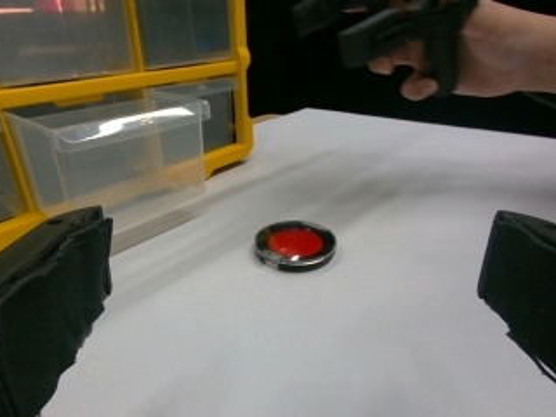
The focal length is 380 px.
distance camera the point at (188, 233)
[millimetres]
approximately 312 millimetres
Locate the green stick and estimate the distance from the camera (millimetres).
no green stick in view
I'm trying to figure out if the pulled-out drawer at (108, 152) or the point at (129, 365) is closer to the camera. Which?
the point at (129, 365)
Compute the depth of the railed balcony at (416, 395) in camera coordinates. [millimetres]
no railed balcony in view
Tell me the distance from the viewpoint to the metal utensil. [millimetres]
no metal utensil in this image
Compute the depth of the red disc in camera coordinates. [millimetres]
approximately 281 millimetres
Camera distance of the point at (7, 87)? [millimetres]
approximately 265 millimetres
